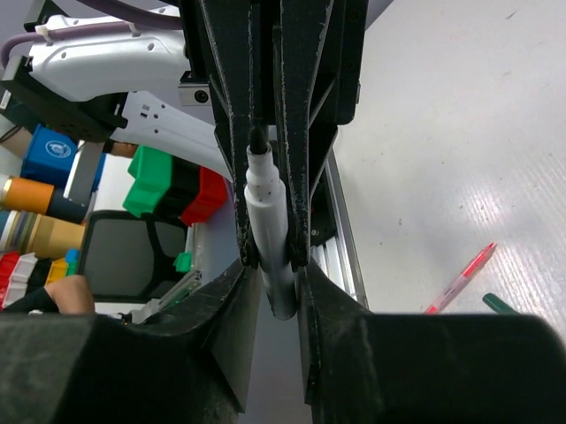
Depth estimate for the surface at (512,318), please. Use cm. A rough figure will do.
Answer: 3 cm
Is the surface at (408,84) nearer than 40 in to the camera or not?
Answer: yes
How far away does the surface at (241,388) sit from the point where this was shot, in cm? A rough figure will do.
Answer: 11 cm
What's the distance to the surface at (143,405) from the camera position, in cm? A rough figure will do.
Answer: 5 cm
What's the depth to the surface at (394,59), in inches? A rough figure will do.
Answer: 22 in
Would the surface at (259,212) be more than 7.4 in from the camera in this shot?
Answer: no
